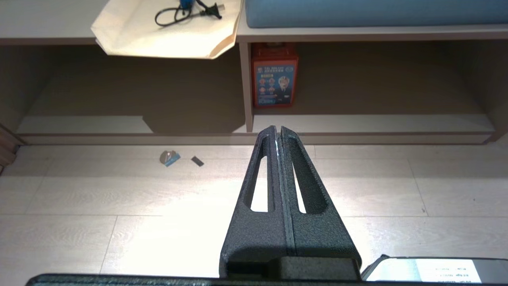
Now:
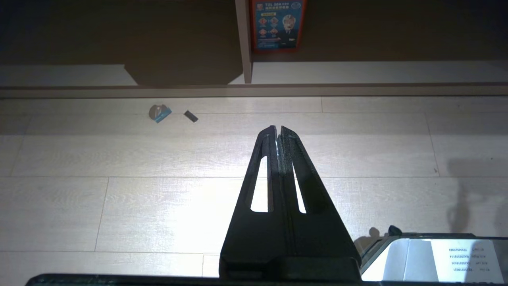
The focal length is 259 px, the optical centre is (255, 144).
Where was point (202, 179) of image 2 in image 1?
[205, 218]
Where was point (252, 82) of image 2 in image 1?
[253, 131]
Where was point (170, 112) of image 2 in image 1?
[178, 157]
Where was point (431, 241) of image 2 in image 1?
[416, 261]
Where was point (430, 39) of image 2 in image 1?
[404, 97]
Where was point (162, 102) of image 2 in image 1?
[172, 148]
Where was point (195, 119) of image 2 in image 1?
[201, 163]
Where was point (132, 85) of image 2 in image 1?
[147, 132]
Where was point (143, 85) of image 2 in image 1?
[157, 132]
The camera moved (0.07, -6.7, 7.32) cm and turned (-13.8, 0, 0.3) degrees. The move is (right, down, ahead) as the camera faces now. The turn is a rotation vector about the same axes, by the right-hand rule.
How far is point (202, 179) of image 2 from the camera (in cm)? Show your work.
In image 1: (205, 218)
Lens distortion: small
With the camera's turn undone = (205, 218) rotated by (13.8, 0, -0.3) degrees = (207, 154)
Parallax in y = 154 − 179 = -25 px
Pixels from centre = 154 − 144 = 10 px
Depth = (focal length × move down − pixels from centre × move ahead) ÷ parallax = (259 × (-6.7) − 10 × 7.32) ÷ (-25) = (-1735.3 − 73.2) ÷ (-25) = -1808.5 ÷ (-25) = 72.3 cm
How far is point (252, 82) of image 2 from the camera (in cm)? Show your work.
In image 1: (253, 131)
Lens distortion: small
With the camera's turn undone = (253, 131) rotated by (13.8, 0, -0.3) degrees = (253, 66)
Parallax in y = 66 − 82 = -16 px
Pixels from centre = 66 − 144 = -78 px
Depth = (focal length × move down − pixels from centre × move ahead) ÷ parallax = (259 × (-6.7) − (-78) × 7.32) ÷ (-16) = (-1735.3 − (-570.96)) ÷ (-16) = -1164.34 ÷ (-16) = 72.8 cm
